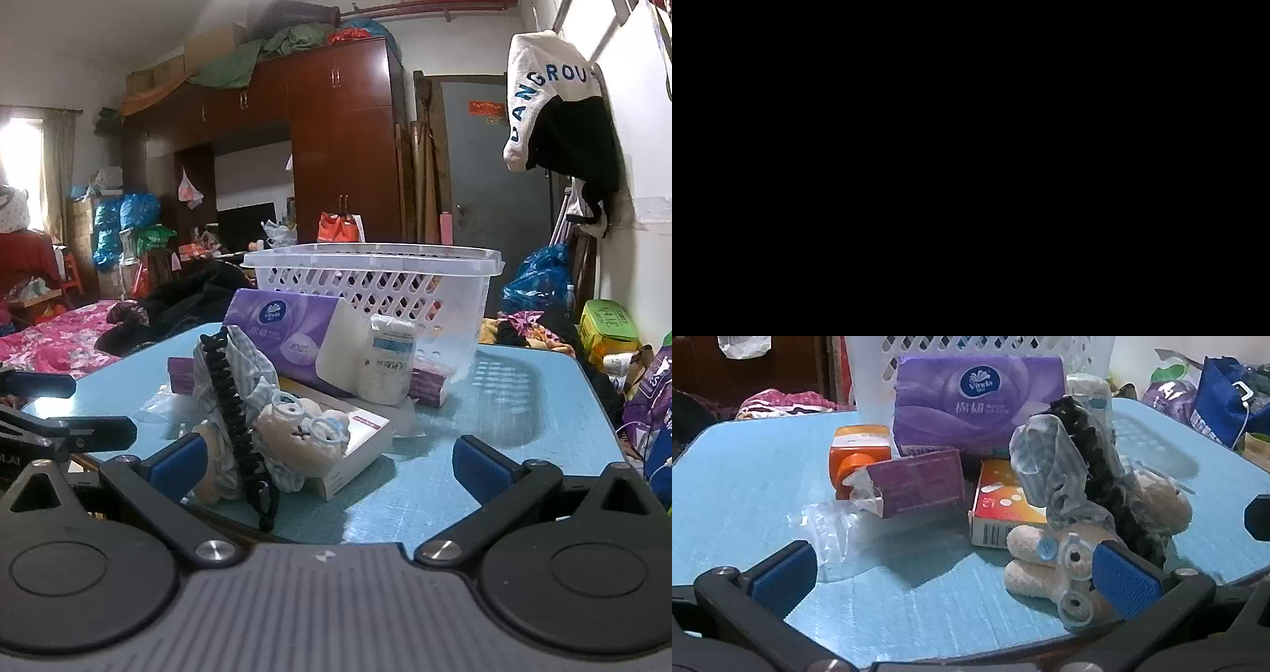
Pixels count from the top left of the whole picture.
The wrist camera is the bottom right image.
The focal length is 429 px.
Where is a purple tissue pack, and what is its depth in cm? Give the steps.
Location: (979, 402)
Endpoints: (978, 454), (978, 355)
Size in the image = 454 - 355 = 99 px
True size ≈ 7.0 cm
Depth = focal length × true size / size in the image = 429 × 7.0 / 99 = 30.3 cm
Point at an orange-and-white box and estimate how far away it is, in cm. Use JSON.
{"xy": [1002, 507], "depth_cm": 25.9}
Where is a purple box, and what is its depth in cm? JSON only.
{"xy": [916, 488], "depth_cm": 25.3}
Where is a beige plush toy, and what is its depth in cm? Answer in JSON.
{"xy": [1053, 564], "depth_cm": 20.7}
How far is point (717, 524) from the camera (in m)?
0.28
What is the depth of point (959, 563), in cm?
25.0
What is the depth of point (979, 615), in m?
0.21
